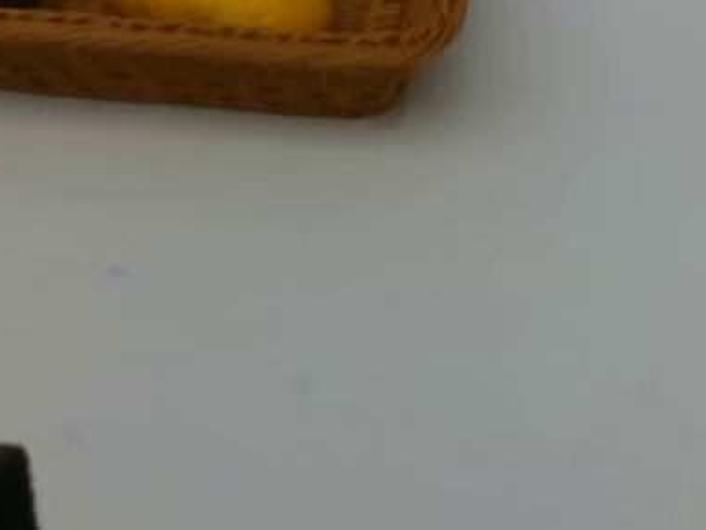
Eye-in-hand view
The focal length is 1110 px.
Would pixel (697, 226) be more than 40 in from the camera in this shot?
No

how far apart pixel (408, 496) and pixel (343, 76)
~20.3 cm

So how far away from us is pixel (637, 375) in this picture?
I'd say 46.2 cm.

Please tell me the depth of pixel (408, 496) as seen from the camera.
Maybe 42.5 cm.

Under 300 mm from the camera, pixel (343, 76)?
No

